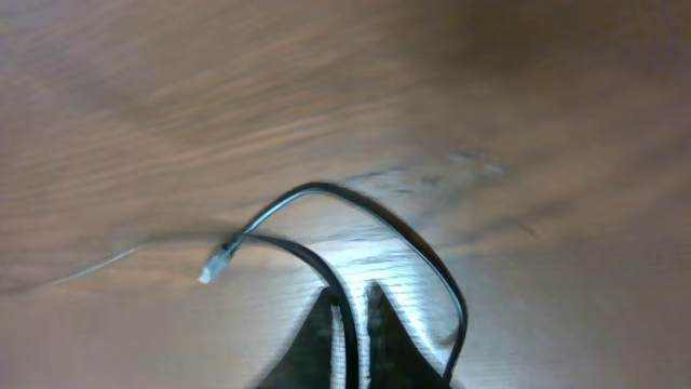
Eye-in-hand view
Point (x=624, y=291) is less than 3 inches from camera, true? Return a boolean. false
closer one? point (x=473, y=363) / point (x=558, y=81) point (x=558, y=81)
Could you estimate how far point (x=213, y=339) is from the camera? 9.8 inches
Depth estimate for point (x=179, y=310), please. 9.9 inches
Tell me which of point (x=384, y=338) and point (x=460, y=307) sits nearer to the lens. point (x=384, y=338)
